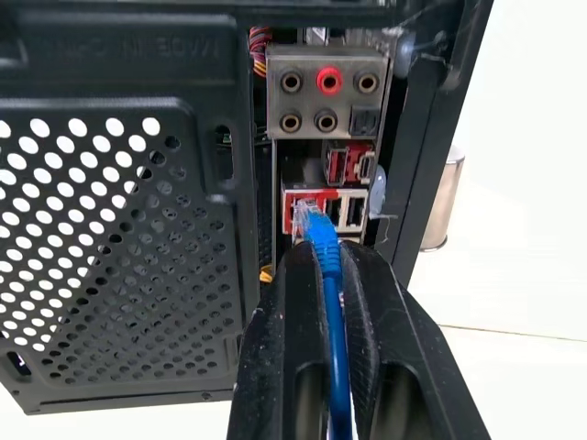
**Question:** Tell me the distance from the viewpoint to pixel (30, 389).
**Answer:** The camera is 0.178 meters from pixel (30, 389).

**Question:** is the red-rimmed port at pixel (289, 201) further away than 0.081 meters from cam
True or false?
**Answer:** true

**Question:** camera distance: the metal can at pixel (444, 207) less than pixel (95, 192)? True or false?
**Answer:** false

**Question:** In this picture, how far from the camera is pixel (70, 249)?
**Answer:** About 0.134 meters.

